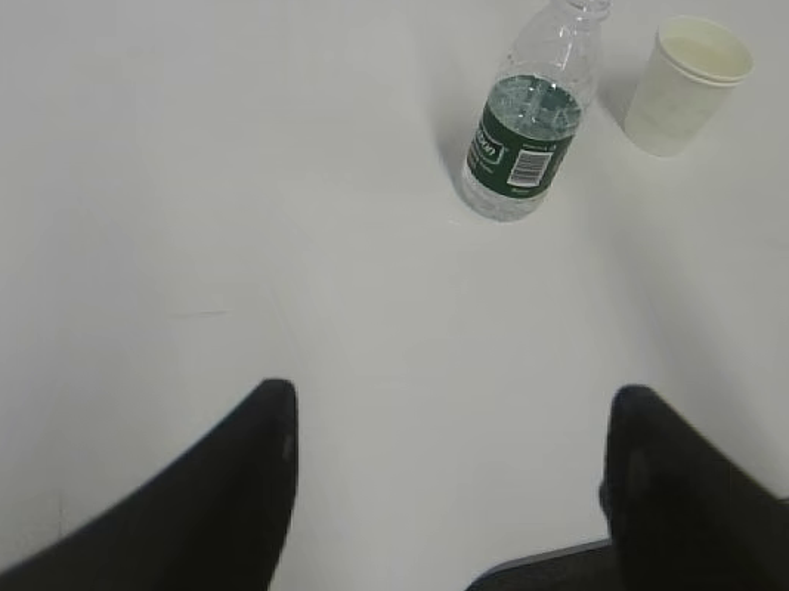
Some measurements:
### Say how far the cup at (683, 83) is from the bottle at (535, 132).
(a) 26.1 centimetres
(b) 15.0 centimetres
(c) 45.4 centimetres
b

### Planning a pinch grasp on the cup: how wide is it?
(a) 9.7 centimetres
(b) 6.2 centimetres
(c) 15.3 centimetres
b

### What is the depth value of the bottle?
(a) 42.6 centimetres
(b) 18.3 centimetres
(c) 27.9 centimetres
(d) 12.0 centimetres
a

### Depth reading at the cup?
(a) 51.2 centimetres
(b) 104.3 centimetres
a

